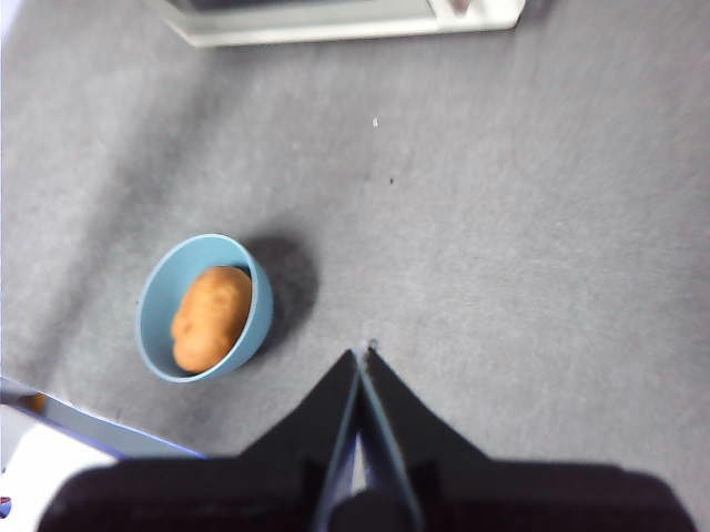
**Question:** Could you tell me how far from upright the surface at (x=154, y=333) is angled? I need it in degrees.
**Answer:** 16°

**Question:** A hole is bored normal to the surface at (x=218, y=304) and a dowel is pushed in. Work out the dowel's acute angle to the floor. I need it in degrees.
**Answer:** 57°

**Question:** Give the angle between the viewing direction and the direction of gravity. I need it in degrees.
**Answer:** 32°

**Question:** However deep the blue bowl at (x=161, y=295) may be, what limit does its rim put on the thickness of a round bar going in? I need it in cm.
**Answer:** 11.4 centimeters

